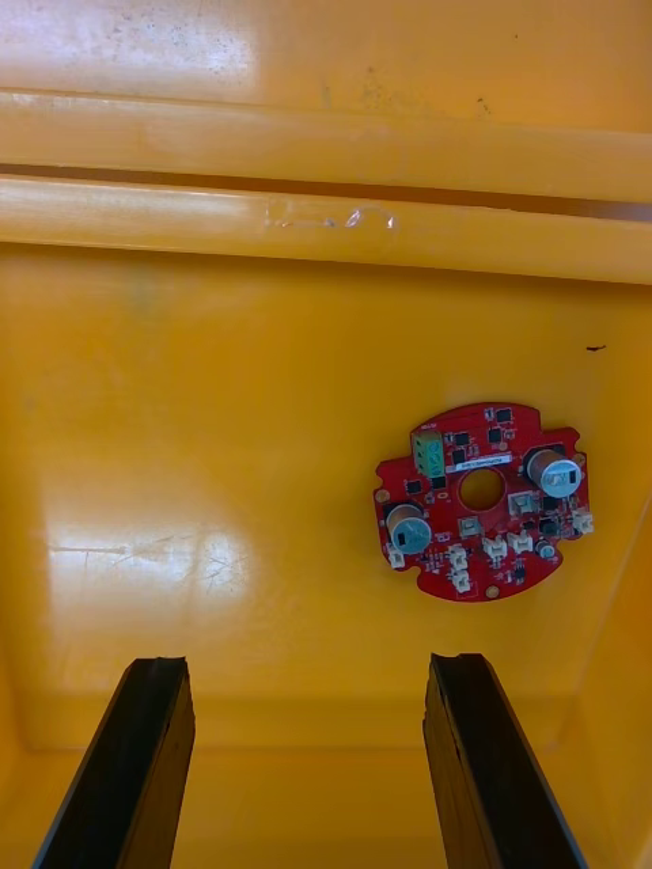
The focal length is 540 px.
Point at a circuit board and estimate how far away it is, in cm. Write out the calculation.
Location: (431, 508)
Edge pixels: (377, 514), (587, 490)
Span in pixels = √((587 − 377)² + (514 − 490)²) = 211 px
True span ≈ 9.2 cm
Depth = focal length × true span / span in pixels = 540 × 9.2 / 211 = 23.5 cm
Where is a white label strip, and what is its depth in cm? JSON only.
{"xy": [499, 456], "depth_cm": 22.1}
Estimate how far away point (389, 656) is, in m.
0.273
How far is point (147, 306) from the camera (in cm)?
19.8
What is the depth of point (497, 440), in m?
0.221
